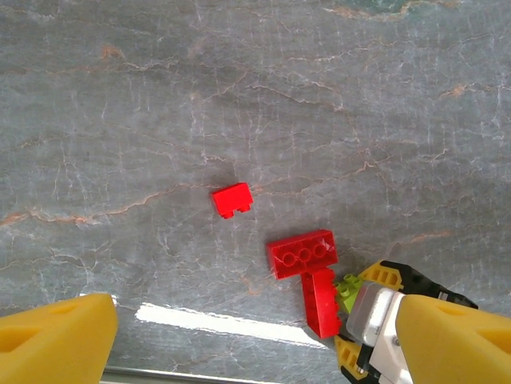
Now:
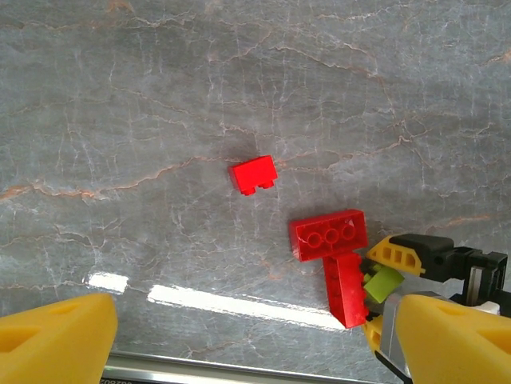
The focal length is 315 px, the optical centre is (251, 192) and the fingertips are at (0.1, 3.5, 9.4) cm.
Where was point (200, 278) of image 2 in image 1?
[185, 295]
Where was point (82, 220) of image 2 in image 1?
[75, 243]
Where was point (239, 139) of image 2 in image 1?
[219, 168]
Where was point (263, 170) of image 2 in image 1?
[241, 195]
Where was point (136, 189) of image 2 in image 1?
[125, 214]
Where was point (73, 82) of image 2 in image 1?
[69, 119]
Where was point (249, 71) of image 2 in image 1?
[227, 107]
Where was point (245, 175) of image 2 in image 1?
[224, 200]
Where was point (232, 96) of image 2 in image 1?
[212, 129]
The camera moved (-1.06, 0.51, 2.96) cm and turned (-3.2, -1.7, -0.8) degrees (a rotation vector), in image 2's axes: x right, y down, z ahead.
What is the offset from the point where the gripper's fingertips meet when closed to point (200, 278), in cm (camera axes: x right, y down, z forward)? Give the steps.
Match in image 1: (185, 295)
Lens distortion: small
Without the rotation = (185, 295) rotated by (3.2, 1.7, 0.8) degrees = (194, 274)
Parallax in x = 194 - 200 = -6 px, too small to triangulate
Depth by eye ~ 27.1 cm
Right of the camera = (x - centre x) * depth / focal length = (200 - 251) * 27.1 / 315 = -4.4 cm
Down from the camera = (y - centre y) * depth / focal length = (278 - 192) * 27.1 / 315 = 7.4 cm
Offset = (right, down, depth) - fingertips = (-4.4, 7.4, 27.1) - (0.1, 3.5, 9.4) = (-4.5, 3.9, 17.7) cm
Would closing now pinch that exact spot? no
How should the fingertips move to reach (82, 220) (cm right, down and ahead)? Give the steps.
Match in image 1: (75, 243)
Lens distortion: small
Without the rotation = (75, 243) rotated by (3.2, 1.7, 0.8) degrees = (88, 222)
Parallax in x = 88 - 82 = 6 px, too small to triangulate
Depth by eye ~ 24.8 cm
Right of the camera = (x - centre x) * depth / focal length = (82 - 251) * 24.8 / 315 = -13.3 cm
Down from the camera = (y - centre y) * depth / focal length = (220 - 192) * 24.8 / 315 = 2.2 cm
Offset = (right, down, depth) - fingertips = (-13.3, 2.2, 24.8) - (0.1, 3.5, 9.4) = (-13.4, -1.3, 15.4) cm
Would closing now pinch that exact spot? no
